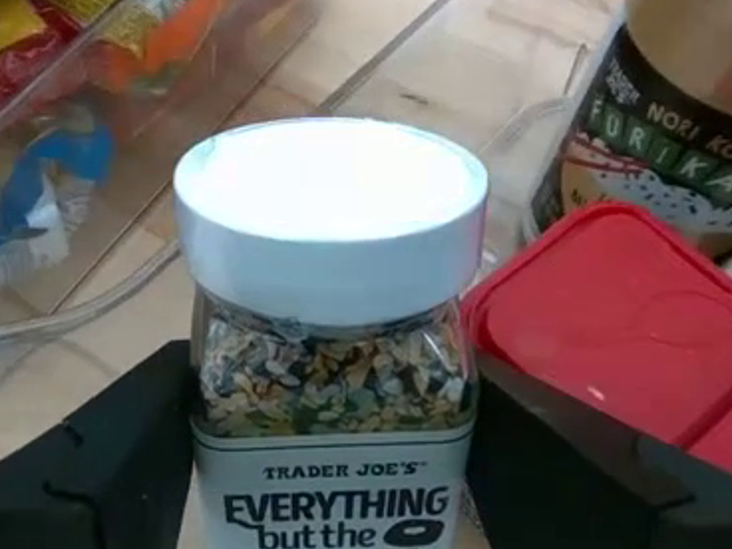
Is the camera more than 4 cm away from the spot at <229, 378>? Yes.
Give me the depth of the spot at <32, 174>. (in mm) From the viewpoint of this photo, the spot at <32, 174> is 169 mm away.
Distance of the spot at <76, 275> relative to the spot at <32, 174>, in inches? In the real scene, the spot at <32, 174> and the spot at <76, 275> are separated by 2.0 in, point to point.
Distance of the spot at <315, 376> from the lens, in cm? Relative to the camera, the spot at <315, 376> sits at a depth of 8.6 cm.
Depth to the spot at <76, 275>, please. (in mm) Seen from the camera, the spot at <76, 275> lies at a depth of 209 mm.
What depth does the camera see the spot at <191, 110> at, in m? The depth of the spot at <191, 110> is 0.240 m.
